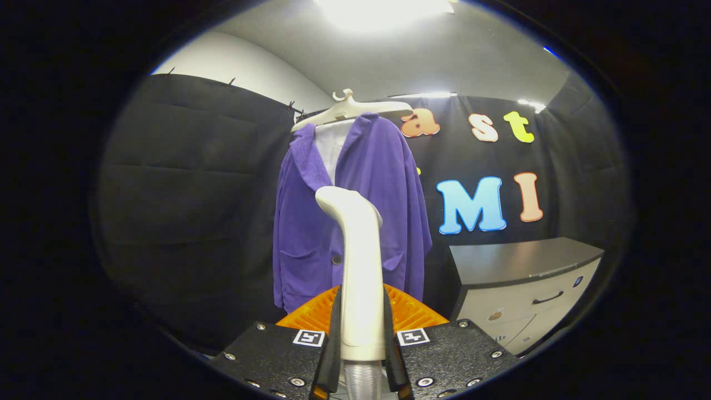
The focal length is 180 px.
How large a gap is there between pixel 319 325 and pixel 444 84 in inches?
136.34

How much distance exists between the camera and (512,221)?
2.265ft

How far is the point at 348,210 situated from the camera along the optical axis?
15.2 centimetres

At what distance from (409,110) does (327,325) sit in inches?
20.73

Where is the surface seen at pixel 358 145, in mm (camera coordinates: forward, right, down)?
(400, -6, -163)

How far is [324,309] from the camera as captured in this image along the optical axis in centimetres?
9.4

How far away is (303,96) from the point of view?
197.4cm

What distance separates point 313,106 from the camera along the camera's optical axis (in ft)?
7.217

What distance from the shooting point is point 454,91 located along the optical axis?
2.263 m

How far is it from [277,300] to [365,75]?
316.5 centimetres

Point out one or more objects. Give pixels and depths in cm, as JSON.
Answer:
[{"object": "steamer", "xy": [359, 261], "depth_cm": 11.8}, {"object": "jacket", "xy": [383, 184], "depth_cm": 37.9}]

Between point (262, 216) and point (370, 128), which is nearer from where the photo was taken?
point (370, 128)

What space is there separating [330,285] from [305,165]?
0.325 meters

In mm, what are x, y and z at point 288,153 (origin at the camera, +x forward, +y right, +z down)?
(483, -212, -181)

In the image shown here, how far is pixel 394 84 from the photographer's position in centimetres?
234.8

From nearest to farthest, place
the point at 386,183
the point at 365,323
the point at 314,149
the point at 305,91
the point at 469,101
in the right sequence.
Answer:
the point at 365,323 → the point at 386,183 → the point at 314,149 → the point at 469,101 → the point at 305,91

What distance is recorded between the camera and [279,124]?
1119 millimetres

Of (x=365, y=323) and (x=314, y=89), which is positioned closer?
(x=365, y=323)
